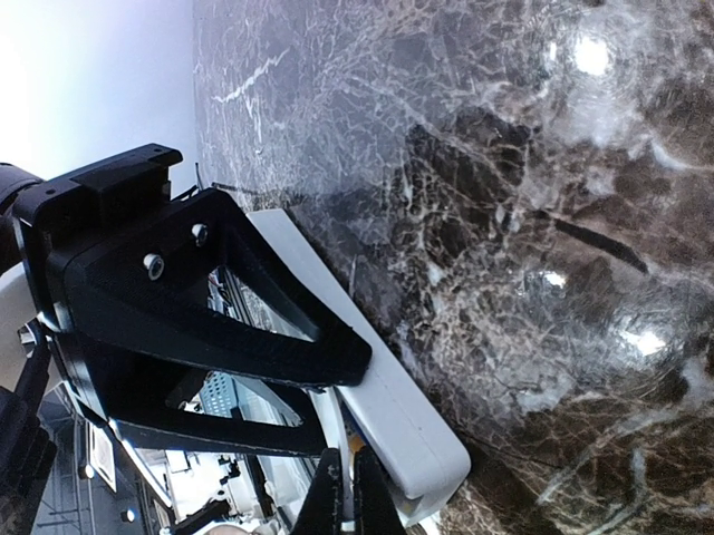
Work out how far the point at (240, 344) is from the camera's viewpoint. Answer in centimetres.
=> 9 cm.
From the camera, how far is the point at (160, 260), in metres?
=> 0.10 m.
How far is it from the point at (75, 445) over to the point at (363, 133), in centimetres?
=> 536 cm.
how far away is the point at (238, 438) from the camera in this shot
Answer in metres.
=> 0.11 m.
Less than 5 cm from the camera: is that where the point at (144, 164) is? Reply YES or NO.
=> NO.
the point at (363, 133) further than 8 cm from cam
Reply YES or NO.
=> YES.
